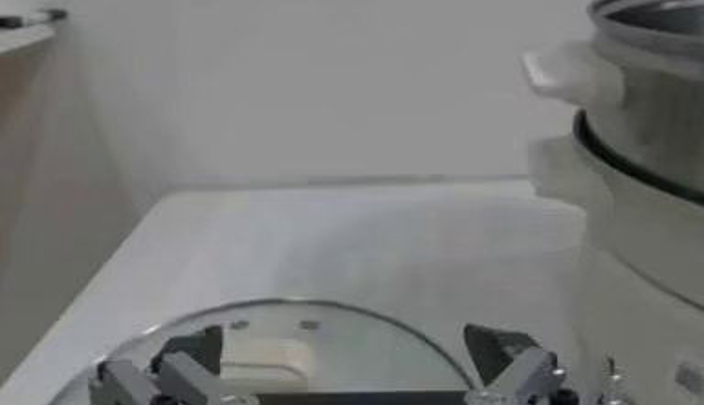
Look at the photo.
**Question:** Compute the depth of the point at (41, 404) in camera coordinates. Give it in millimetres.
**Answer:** 394 mm

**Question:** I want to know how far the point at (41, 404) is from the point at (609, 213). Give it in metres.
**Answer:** 0.379 m

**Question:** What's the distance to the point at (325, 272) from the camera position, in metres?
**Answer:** 0.528 m

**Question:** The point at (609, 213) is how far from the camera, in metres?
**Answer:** 0.344 m

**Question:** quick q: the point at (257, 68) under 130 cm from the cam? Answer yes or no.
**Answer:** Yes

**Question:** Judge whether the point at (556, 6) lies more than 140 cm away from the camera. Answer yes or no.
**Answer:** No

